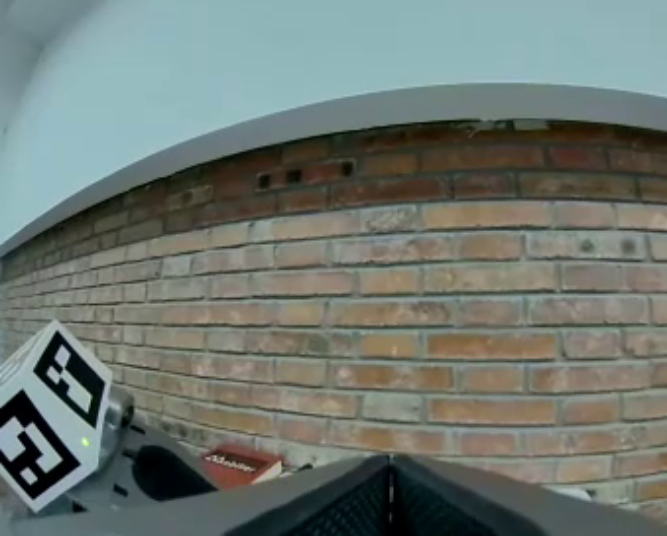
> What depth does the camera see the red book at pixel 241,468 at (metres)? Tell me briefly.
Along the camera's viewing axis, the red book at pixel 241,468 is 0.494 m out.
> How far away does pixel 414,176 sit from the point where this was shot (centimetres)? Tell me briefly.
Relative to the camera, pixel 414,176 sits at a depth of 52.7 cm.
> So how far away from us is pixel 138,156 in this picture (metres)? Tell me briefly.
The camera sees pixel 138,156 at a depth of 0.638 m.
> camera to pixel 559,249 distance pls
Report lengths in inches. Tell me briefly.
The depth of pixel 559,249 is 16.1 in.
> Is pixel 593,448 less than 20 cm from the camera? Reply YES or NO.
NO
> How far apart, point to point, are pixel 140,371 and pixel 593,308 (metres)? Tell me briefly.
Going straight from pixel 140,371 to pixel 593,308 covers 1.044 m.
